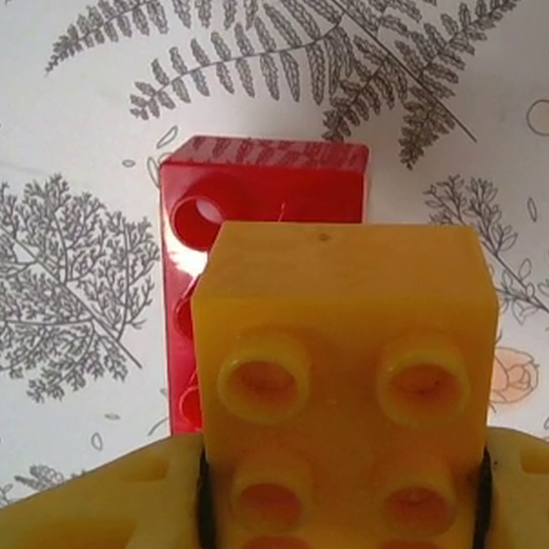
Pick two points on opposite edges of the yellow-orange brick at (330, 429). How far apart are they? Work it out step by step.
Physical span ~ 3.2 cm
Opposite edges: (204, 429), (484, 429)
Apparent span = 484 - 204 = 280 px
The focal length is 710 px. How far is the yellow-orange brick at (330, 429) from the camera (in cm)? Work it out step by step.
Depth = focal length * physical span / apparent span = 710 * 3.2 / 280 = 8.1 cm
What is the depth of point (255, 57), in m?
0.160
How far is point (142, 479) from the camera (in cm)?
7.8
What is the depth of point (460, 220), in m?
0.167
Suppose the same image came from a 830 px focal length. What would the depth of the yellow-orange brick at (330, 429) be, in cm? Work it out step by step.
Depth = focal length * physical span / apparent span = 830 * 3.2 / 280 = 9.5 cm
